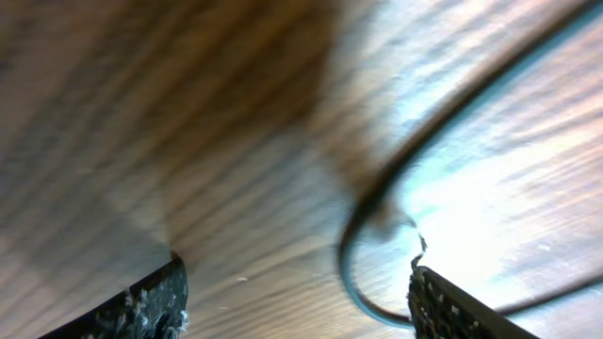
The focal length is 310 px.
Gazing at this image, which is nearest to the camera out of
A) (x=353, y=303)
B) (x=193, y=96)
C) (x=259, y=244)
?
(x=193, y=96)

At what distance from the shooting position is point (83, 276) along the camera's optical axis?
0.310 ft

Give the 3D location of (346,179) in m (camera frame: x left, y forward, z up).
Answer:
(-0.012, 0.083, -0.003)

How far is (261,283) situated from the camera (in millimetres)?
109

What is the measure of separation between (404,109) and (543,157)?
4.9 cm

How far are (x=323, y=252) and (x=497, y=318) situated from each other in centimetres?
5.2

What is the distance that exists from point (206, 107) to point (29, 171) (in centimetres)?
4.4

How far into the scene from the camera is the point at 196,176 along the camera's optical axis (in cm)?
7.6

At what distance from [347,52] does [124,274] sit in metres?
0.093

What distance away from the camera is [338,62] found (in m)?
0.063

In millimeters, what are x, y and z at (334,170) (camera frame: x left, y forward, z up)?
(-8, 81, 0)

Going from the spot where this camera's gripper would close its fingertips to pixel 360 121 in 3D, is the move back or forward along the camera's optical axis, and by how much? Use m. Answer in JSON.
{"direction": "back", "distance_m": 0.023}

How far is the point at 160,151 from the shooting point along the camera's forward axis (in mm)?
70

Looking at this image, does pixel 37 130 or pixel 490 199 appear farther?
pixel 490 199

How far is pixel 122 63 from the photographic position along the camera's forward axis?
0.057m

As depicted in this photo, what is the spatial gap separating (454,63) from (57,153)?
0.089 meters

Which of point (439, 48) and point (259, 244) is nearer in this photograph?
point (439, 48)

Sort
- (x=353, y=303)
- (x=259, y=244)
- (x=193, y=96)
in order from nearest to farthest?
(x=193, y=96) < (x=259, y=244) < (x=353, y=303)

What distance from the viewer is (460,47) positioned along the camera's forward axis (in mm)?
64

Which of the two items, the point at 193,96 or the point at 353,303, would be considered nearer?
the point at 193,96

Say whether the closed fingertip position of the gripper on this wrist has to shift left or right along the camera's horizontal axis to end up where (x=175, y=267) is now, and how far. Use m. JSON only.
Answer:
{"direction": "left", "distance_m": 0.036}

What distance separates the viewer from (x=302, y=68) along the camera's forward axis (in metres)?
0.063

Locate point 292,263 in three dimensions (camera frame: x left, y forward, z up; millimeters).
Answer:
(3, 104, -32)

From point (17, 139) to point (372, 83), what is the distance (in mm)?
77

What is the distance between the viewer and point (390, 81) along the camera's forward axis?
0.219 ft

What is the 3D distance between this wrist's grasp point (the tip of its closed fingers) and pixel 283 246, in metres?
0.011

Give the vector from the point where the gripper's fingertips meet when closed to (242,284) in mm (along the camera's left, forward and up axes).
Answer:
(20, 13, -7)
